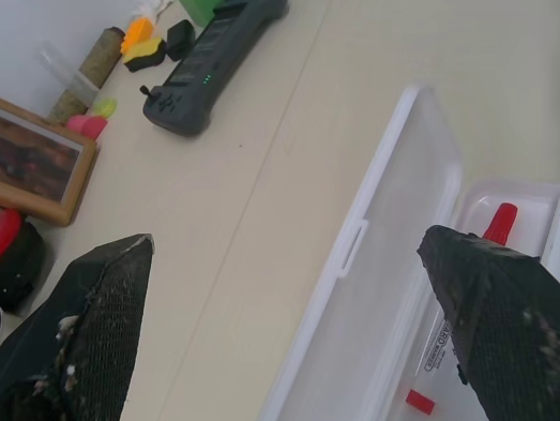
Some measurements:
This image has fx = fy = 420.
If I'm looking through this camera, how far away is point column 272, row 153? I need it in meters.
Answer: 0.37 m.
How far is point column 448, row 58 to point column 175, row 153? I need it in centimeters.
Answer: 27 cm.
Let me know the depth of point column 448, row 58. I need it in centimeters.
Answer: 33 cm.
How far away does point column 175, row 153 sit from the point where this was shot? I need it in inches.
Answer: 17 in.
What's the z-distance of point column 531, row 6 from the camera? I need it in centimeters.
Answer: 32 cm.
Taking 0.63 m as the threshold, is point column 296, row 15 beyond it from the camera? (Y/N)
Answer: N.
